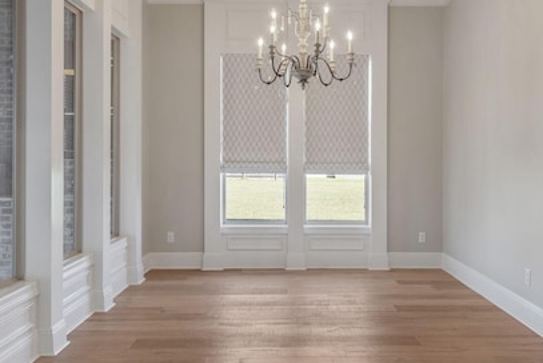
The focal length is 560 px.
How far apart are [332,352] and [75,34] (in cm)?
318

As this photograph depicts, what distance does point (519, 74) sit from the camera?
426 cm

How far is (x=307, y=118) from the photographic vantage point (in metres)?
6.55

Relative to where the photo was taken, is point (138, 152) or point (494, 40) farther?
point (138, 152)

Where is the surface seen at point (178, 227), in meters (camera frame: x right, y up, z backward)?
(-1.08, -0.53, -6.61)

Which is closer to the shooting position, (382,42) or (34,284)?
(34,284)

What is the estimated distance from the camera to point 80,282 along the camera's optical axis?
450cm

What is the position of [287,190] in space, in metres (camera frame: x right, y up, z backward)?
(0.19, -0.10, -6.59)

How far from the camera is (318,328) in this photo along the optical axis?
13.8 ft

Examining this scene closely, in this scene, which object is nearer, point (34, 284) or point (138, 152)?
point (34, 284)

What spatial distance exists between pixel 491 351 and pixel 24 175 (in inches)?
128

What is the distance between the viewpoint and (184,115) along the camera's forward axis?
6.53 metres

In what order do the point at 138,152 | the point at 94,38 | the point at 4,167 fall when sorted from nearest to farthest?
the point at 4,167
the point at 94,38
the point at 138,152

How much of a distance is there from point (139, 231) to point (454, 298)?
3.20 meters

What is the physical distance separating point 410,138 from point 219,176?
2.30m

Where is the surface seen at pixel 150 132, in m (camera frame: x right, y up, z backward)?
(-1.40, 0.57, -6.53)

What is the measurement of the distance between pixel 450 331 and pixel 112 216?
3.38 m

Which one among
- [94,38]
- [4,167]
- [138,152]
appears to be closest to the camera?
[4,167]

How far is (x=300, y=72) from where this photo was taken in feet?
13.1

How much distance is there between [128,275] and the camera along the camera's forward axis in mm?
5771

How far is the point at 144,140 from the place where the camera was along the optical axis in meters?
6.33

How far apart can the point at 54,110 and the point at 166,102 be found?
9.51ft

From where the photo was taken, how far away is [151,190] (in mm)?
6564
